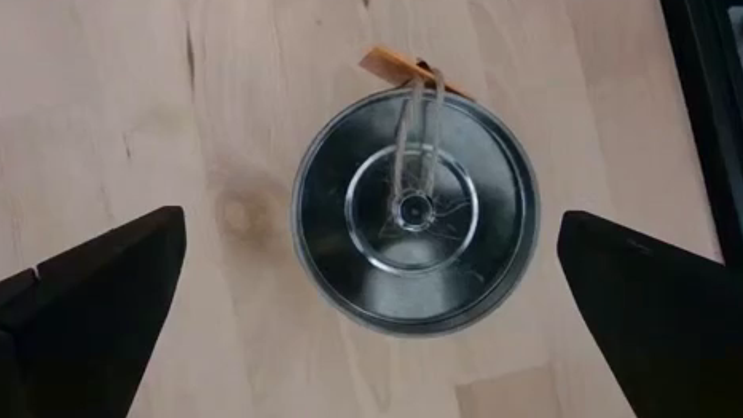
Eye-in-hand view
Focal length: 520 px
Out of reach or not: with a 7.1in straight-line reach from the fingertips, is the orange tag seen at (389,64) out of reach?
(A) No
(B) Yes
(A)
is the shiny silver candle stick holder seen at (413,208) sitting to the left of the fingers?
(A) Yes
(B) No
(B)
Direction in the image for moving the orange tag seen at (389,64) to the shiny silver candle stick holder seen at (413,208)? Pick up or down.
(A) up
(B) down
(B)
